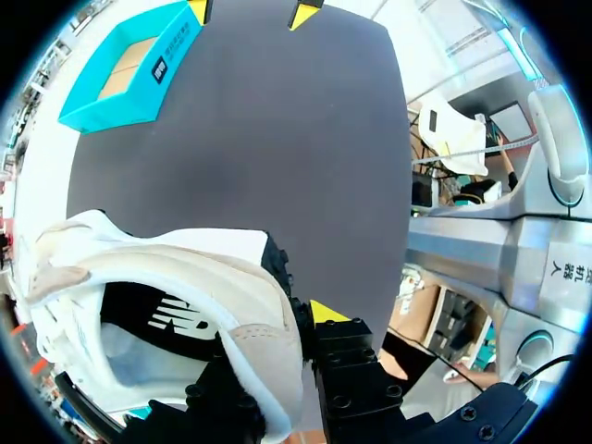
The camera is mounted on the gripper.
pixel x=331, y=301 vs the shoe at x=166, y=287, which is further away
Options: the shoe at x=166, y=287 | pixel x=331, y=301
pixel x=331, y=301
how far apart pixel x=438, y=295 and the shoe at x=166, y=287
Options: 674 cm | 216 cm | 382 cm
216 cm
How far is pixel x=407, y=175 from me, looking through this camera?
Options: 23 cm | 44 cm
44 cm
